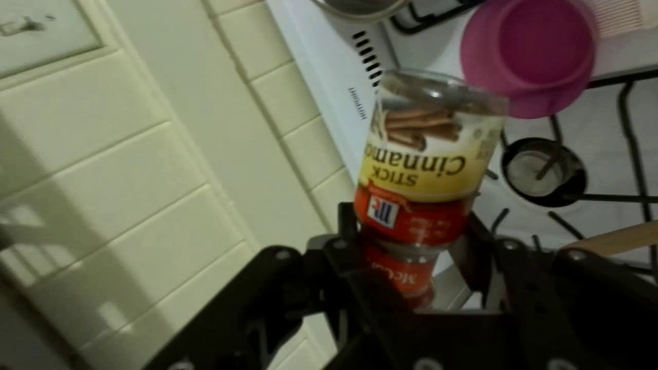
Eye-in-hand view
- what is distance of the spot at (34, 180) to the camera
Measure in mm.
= 356
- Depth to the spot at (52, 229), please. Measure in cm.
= 36.3
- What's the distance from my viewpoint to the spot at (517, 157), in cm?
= 47.4
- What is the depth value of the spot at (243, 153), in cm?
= 47.1
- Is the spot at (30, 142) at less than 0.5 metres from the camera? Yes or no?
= yes
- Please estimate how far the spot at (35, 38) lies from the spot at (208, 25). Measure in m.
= 0.169
